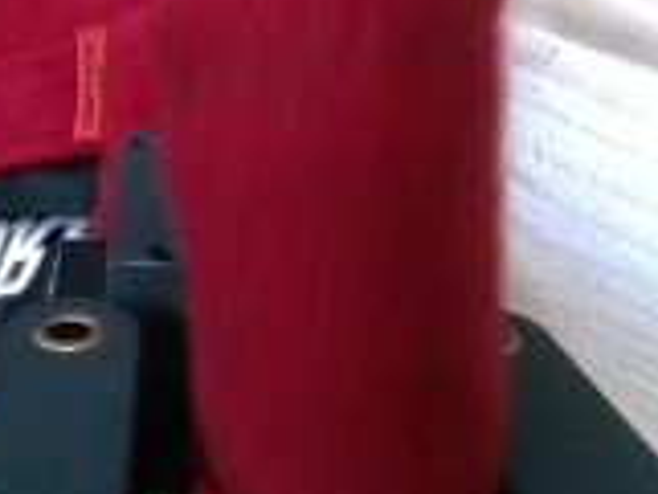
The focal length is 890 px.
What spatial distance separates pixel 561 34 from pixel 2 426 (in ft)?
0.682

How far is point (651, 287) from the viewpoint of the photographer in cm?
20.7

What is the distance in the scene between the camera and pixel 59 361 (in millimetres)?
70

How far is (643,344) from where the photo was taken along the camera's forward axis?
203mm

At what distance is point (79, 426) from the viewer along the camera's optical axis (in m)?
0.063

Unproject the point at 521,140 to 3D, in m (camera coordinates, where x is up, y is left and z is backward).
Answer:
(0.027, -0.046, -0.231)

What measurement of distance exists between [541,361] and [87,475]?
4.1 cm

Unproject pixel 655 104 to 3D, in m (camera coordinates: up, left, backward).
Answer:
(0.034, -0.075, -0.224)

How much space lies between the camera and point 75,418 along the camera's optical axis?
64 millimetres

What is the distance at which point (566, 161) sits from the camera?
0.225 m

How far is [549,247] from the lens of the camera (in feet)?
0.713

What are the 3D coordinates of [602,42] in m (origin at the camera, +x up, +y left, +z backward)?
(0.052, -0.067, -0.235)

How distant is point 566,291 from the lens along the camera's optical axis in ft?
0.696

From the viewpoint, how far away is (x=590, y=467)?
67 millimetres
